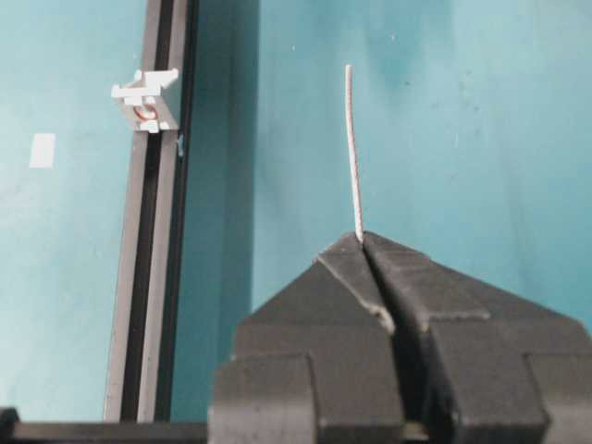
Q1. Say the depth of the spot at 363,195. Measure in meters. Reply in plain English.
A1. Seen from the camera, the spot at 363,195 lies at a depth of 0.279 meters.

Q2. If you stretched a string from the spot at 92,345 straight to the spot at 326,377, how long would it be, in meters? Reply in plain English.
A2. The real-world distance between the spot at 92,345 and the spot at 326,377 is approximately 0.212 meters.

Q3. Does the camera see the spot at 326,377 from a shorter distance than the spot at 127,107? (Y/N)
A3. Y

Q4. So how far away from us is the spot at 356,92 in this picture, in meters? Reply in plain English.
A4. Relative to the camera, the spot at 356,92 sits at a depth of 0.299 meters.

